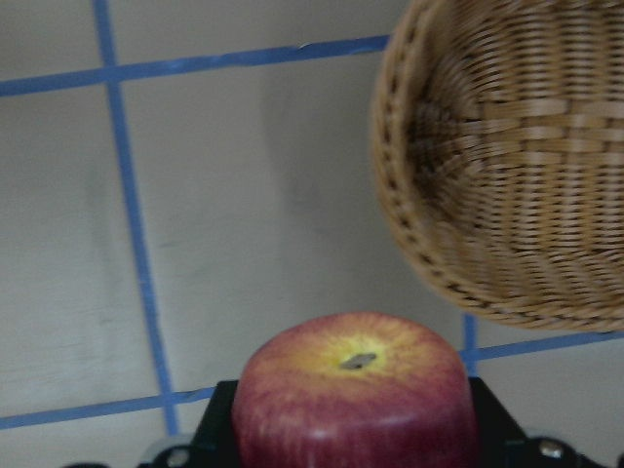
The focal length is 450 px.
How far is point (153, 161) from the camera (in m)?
0.309
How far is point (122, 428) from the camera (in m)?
0.346
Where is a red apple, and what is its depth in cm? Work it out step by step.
Location: (352, 389)
Opposite edges: (237, 389), (469, 389)
Span in the image = 469 - 237 = 232 px
Real span ≈ 6.9 cm
Depth = focal length × real span / span in the image = 450 × 6.9 / 232 = 13.4 cm
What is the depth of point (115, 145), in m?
0.306
